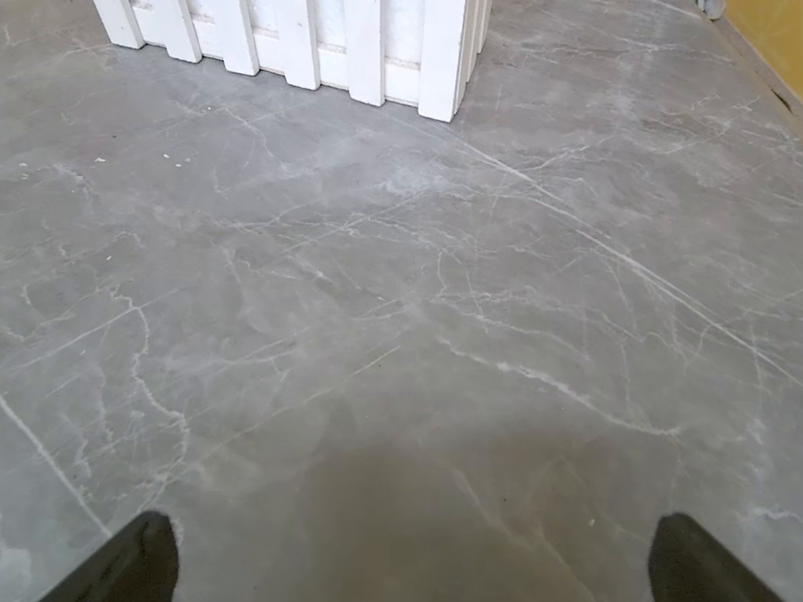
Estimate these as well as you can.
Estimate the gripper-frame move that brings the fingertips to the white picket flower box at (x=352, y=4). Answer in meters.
left 0.027m, up 0.078m, forward 0.196m
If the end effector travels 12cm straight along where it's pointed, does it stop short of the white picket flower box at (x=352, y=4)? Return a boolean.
true
